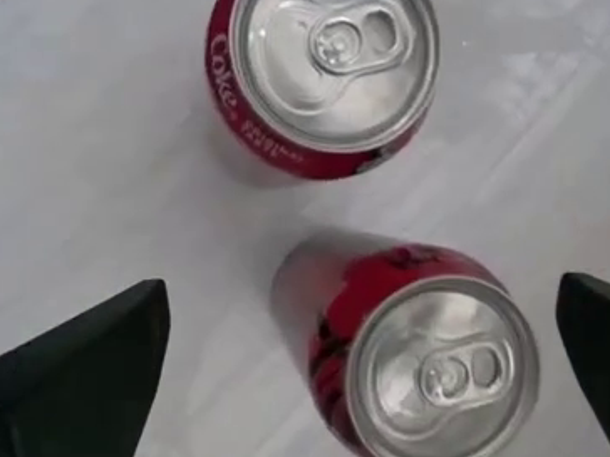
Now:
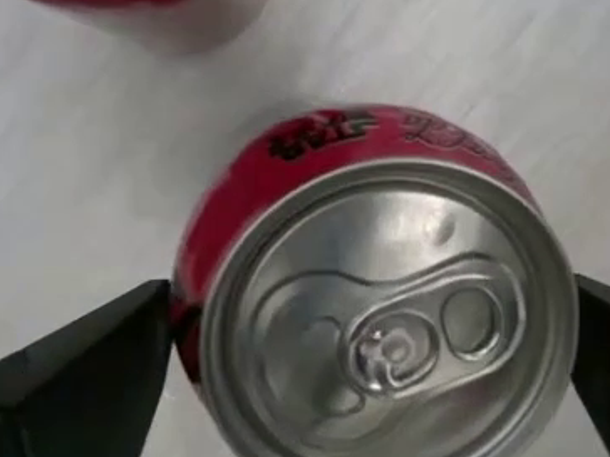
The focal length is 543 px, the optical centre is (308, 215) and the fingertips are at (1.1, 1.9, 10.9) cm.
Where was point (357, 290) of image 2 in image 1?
[430, 342]
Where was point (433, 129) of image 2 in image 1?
[467, 261]
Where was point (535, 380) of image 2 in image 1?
[516, 409]
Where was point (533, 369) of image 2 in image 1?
[516, 402]
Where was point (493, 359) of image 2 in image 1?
[496, 393]
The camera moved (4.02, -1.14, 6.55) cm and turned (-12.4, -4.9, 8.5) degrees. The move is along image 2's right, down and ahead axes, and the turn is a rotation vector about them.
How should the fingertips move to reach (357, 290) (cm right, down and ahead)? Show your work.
Same point in image 1: (430, 342)
Lens distortion: small
Corrected for the turn = (430, 342) rotated by (12.4, 4.9, -8.5) degrees = (485, 201)
Parallax in x = 485 - 357 = 128 px
Pixels from centre = 485 - 308 = 177 px
Depth = (focal length * move right - pixels from centre * move ahead) / parallax = (543 * 4.02 - 177 * 6.55) / 128 = (2182.86 - 1159.35) / 128 = 1023.51 / 128 = 8.0 cm
Right of the camera = (x - centre x) * depth / focal length = (357 - 308) * 8.0 / 543 = 0.7 cm
Down from the camera = (y - centre y) * depth / focal length = (290 - 215) * 8.0 / 543 = 1.1 cm
From the fingertips = (right, down, depth) - fingertips = (0.7, 1.1, 8.0) - (1.1, 1.9, 10.9) = (-0.4, -0.8, -2.9) cm
If I closed now, would that point be between the fingertips? maybe
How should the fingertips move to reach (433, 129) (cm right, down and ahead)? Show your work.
Same point in image 1: (467, 261)
Lens distortion: small
Corrected for the turn = (467, 261) rotated by (12.4, 4.9, -8.5) degrees = (517, 114)
Parallax in x = 517 - 433 = 84 px
Pixels from centre = 517 - 308 = 209 px
Depth = (focal length * move right - pixels from centre * move ahead) / parallax = (543 * 4.02 - 209 * 6.55) / 84 = (2182.86 - 1368.95) / 84 = 813.91 / 84 = 9.7 cm
Right of the camera = (x - centre x) * depth / focal length = (433 - 308) * 9.7 / 543 = 2.2 cm
Down from the camera = (y - centre y) * depth / focal length = (129 - 215) * 9.7 / 543 = -1.5 cm
From the fingertips = (right, down, depth) - fingertips = (2.2, -1.5, 9.7) - (1.1, 1.9, 10.9) = (1.1, -3.4, -1.2) cm
If I closed now, would that point be between the fingertips? no
